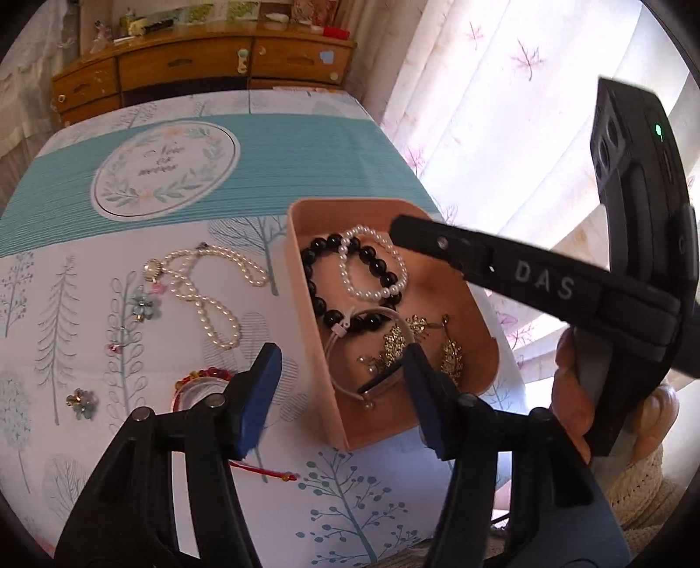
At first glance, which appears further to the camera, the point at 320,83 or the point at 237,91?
the point at 320,83

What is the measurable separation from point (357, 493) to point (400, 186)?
32.5 cm

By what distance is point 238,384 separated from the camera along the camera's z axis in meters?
0.084

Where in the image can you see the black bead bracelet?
(324, 280)

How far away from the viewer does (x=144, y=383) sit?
139 millimetres

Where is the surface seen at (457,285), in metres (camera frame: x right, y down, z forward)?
(0.094, 0.009, 0.206)

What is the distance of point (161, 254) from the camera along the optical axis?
7.61 inches

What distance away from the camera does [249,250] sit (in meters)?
0.219

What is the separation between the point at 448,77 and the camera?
40.0cm

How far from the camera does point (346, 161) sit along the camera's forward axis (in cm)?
32.5

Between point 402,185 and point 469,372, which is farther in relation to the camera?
point 402,185

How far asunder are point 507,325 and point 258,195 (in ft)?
1.171

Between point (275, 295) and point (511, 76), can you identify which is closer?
point (275, 295)

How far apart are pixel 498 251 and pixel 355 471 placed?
16.5 centimetres

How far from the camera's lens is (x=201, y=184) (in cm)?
24.6

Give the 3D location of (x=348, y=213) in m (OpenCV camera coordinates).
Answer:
(0.005, -0.052, 0.227)

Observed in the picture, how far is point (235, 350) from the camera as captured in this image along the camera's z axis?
173 millimetres

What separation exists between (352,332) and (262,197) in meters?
0.161
